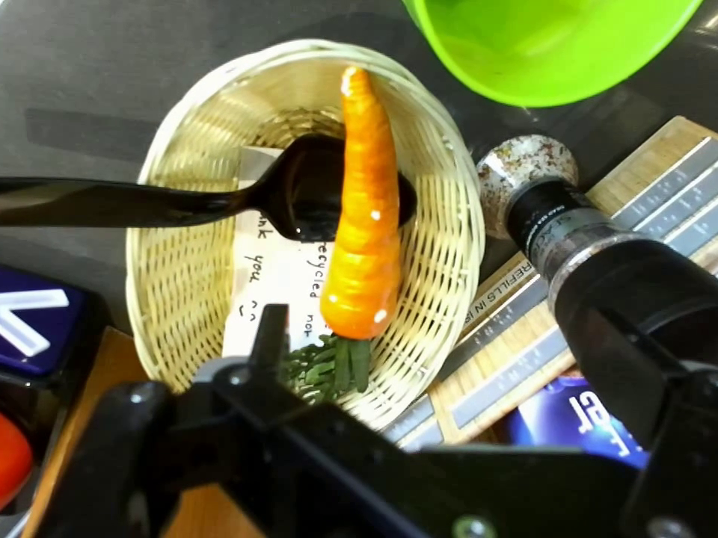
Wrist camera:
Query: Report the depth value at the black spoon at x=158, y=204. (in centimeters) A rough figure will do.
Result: about 22 cm
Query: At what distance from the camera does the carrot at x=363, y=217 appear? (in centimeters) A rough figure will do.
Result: about 24 cm
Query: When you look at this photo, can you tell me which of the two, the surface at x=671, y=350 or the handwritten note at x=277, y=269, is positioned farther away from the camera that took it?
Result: the handwritten note at x=277, y=269
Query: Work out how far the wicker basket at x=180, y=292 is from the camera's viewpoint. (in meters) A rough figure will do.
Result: about 0.28 m
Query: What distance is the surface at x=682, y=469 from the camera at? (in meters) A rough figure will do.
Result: about 0.08 m
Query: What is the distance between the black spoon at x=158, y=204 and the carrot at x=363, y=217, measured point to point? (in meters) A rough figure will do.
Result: about 0.09 m
